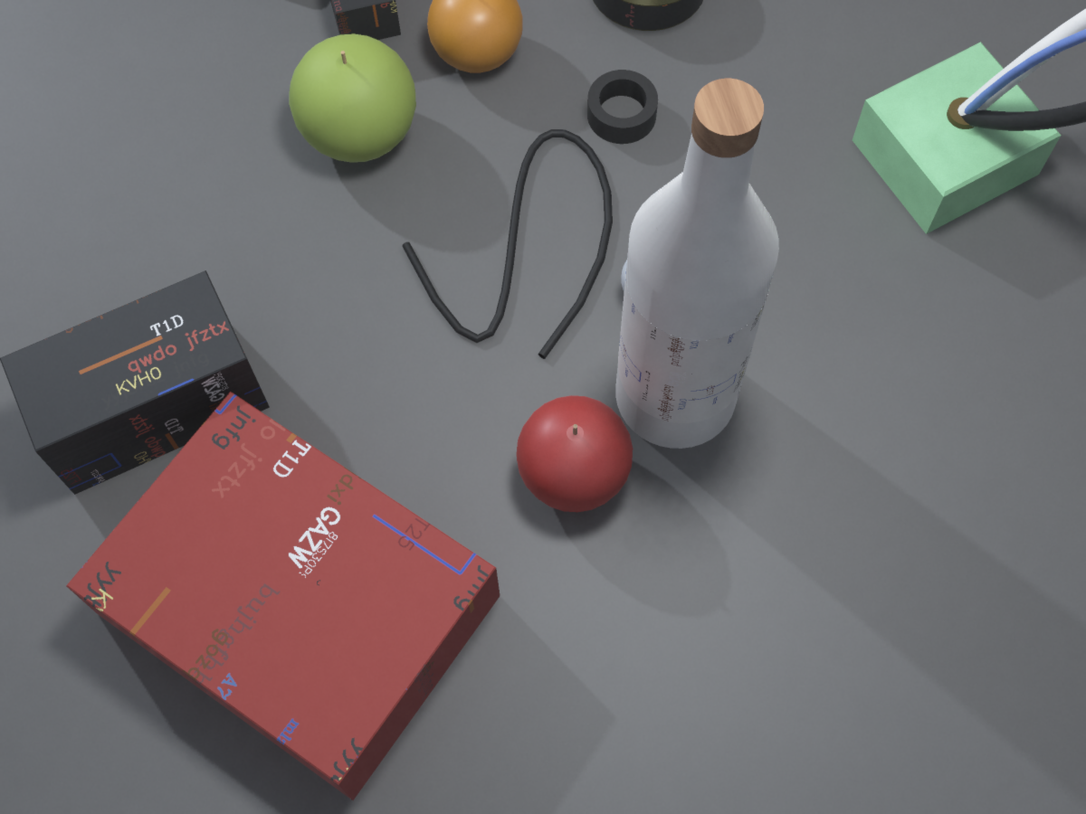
Depth of the bottle located at x=697, y=279 from the viewer? Answer in a sentence.
Answer: The camera is separated from the bottle located at x=697, y=279 by 27.1 inches.
Give an estimate of the distance between point x=98, y=704 and the box located at x=129, y=383. Answer in a sentence.
Answer: Point x=98, y=704 and the box located at x=129, y=383 are 7.3 inches apart.
how far away is the box located at x=129, y=383 from the camera in this shot
Answer in a sentence.
Answer: From where the picture was taken, the box located at x=129, y=383 is about 32.0 inches away.
